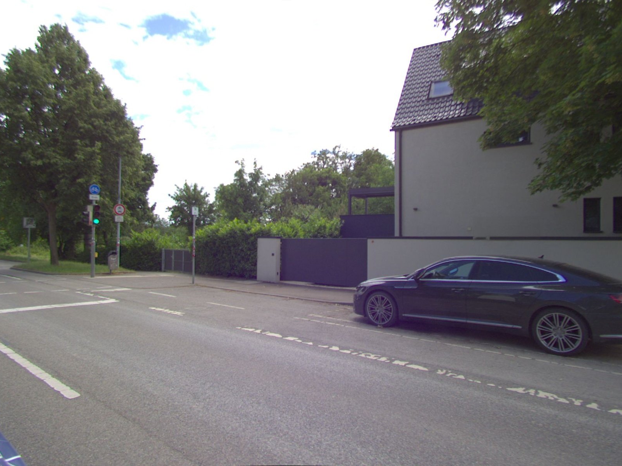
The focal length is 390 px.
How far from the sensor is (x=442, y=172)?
51.2 ft

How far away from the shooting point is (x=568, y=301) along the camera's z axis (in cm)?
574

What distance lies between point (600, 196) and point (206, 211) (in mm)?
52812

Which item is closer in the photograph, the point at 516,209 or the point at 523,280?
the point at 523,280

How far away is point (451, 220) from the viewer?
1545 centimetres

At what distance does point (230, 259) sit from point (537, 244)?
40.2ft

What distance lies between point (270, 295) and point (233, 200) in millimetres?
33408

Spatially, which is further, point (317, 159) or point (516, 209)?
point (317, 159)

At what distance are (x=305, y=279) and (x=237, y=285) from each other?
2581 millimetres

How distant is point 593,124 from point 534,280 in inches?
137

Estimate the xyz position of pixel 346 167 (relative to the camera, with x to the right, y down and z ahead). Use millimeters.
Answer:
(6904, -12549, 77041)

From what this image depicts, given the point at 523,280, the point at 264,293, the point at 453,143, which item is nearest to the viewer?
the point at 523,280

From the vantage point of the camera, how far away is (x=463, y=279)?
6710 mm

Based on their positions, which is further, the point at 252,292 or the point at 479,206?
the point at 479,206

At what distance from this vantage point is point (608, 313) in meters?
5.56

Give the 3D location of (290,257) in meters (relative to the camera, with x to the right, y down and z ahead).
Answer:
(-0.80, 0.92, 15.16)

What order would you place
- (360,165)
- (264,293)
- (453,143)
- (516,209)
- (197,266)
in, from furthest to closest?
(360,165)
(197,266)
(453,143)
(516,209)
(264,293)

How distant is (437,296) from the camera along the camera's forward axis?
22.5ft

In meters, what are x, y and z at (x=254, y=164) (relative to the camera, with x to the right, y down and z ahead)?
(-6.88, -7.95, 46.04)

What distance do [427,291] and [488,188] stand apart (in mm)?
9483

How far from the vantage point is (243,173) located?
4643cm

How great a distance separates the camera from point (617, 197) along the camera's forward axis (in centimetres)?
1324

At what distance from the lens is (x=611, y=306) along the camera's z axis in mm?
5531
